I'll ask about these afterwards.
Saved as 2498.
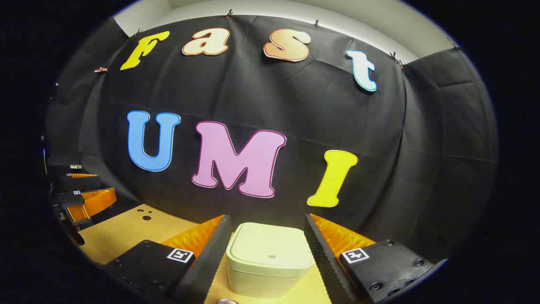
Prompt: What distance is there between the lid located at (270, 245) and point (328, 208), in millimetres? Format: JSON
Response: {"value_mm": 437}

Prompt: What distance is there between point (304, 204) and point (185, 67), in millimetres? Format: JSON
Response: {"value_mm": 848}

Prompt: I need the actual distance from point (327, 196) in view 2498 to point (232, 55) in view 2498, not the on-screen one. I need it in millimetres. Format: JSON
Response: {"value_mm": 790}

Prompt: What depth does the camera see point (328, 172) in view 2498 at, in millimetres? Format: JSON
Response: {"value_mm": 603}

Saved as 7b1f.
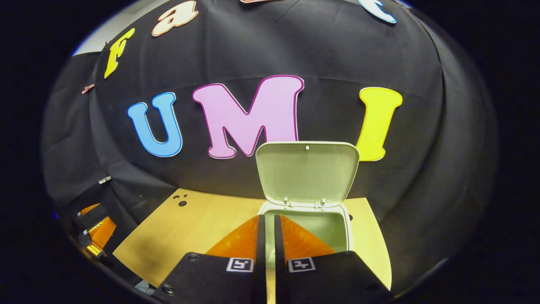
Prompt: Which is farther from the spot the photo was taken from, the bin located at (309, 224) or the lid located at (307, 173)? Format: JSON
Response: {"value": "bin"}

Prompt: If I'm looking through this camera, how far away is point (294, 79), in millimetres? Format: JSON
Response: {"value_mm": 389}

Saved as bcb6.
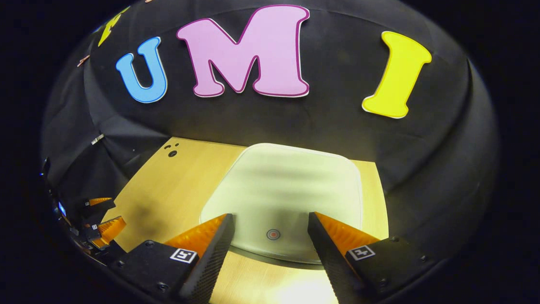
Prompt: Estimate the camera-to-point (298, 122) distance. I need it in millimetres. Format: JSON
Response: {"value_mm": 478}

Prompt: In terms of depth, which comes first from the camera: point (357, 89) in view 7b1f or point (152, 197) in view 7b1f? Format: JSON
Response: {"value": "point (357, 89) in view 7b1f"}

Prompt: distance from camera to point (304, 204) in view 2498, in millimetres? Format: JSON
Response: {"value_mm": 641}

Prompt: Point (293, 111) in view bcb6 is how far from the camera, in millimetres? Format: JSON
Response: {"value_mm": 442}

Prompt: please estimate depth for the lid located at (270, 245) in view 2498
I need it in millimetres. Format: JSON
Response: {"value_mm": 307}

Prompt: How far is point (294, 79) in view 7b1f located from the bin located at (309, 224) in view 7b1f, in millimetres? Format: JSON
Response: {"value_mm": 460}

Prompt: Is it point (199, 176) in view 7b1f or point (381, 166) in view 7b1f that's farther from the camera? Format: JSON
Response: {"value": "point (199, 176) in view 7b1f"}

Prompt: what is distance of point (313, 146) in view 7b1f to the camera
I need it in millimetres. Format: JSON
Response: {"value_mm": 258}

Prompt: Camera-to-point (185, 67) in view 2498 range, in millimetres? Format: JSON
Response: {"value_mm": 503}

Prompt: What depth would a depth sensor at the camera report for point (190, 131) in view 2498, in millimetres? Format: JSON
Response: {"value_mm": 558}

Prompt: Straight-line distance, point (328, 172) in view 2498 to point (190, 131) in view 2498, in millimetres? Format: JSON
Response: {"value_mm": 585}

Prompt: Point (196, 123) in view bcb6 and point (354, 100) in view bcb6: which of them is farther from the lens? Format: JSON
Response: {"value": "point (196, 123) in view bcb6"}

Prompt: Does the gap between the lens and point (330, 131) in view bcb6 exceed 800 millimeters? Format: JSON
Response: {"value": false}

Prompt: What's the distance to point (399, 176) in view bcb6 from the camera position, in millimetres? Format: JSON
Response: {"value_mm": 517}

